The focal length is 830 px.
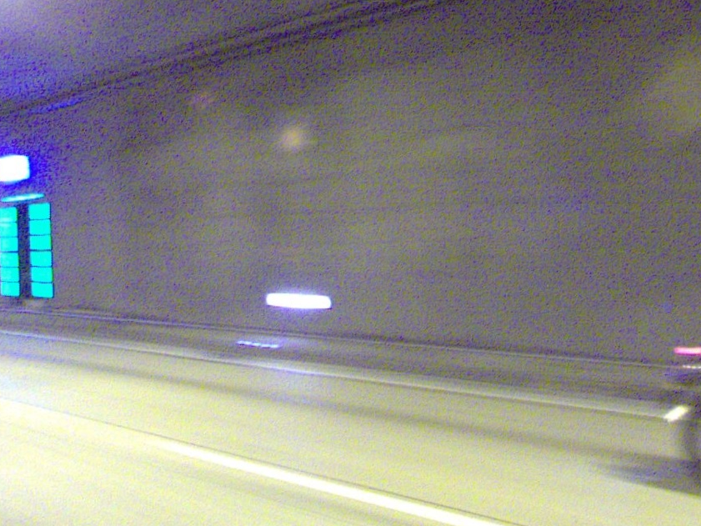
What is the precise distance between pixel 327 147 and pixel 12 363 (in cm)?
547

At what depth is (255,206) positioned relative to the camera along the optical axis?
14139 millimetres

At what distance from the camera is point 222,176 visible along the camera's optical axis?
14.7 metres

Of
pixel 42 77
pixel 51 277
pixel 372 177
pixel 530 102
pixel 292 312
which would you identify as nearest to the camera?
pixel 530 102

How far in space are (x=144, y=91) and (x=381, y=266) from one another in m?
6.98

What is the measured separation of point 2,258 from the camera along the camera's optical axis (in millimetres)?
21641

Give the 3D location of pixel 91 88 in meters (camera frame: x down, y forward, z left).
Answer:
(-3.57, 17.91, 5.41)

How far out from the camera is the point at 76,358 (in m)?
12.6

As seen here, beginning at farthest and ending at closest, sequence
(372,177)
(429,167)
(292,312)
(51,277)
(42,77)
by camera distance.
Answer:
(51,277) → (42,77) → (292,312) → (372,177) → (429,167)

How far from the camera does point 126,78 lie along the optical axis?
16.8 m

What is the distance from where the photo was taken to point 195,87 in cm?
1518

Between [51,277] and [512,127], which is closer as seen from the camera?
[512,127]

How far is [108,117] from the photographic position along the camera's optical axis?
1735cm

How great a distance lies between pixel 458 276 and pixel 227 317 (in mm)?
5273

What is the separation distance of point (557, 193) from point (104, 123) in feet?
36.0

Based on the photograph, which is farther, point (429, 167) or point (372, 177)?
point (372, 177)

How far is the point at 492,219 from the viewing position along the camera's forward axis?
1061 centimetres

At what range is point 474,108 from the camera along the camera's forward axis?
10752 millimetres

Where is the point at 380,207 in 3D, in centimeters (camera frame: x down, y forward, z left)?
(-78, 1207, -45)

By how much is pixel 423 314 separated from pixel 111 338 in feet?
22.0

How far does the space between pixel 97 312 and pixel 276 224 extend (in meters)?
6.26

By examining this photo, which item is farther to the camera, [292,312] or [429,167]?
[292,312]

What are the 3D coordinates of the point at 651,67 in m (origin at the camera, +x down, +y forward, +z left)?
(-2.13, 9.04, -3.38)
